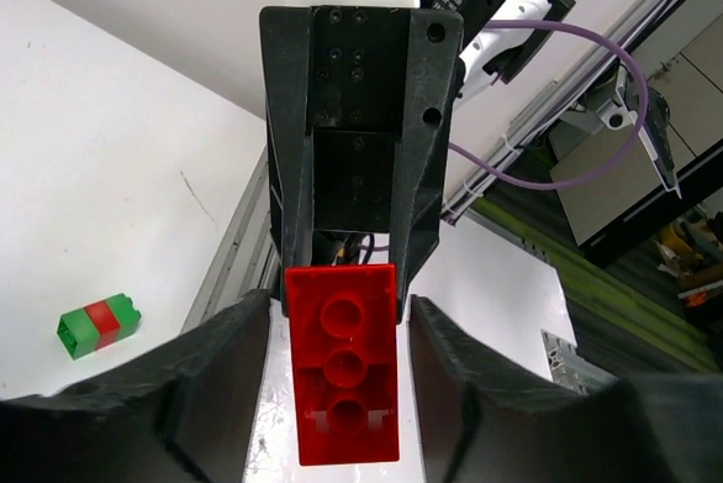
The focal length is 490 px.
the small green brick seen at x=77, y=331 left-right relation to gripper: left
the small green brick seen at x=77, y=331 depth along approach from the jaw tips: 123 millimetres
